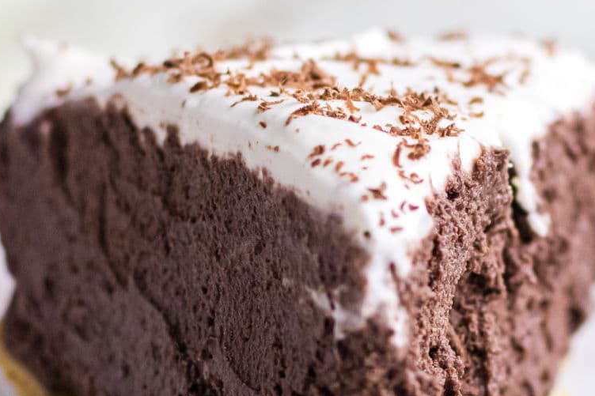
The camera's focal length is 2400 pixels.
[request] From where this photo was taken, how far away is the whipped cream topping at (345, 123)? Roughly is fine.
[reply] 36 centimeters
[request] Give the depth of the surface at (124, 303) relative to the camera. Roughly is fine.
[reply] 40 centimeters
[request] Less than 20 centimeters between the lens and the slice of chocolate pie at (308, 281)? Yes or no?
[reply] No
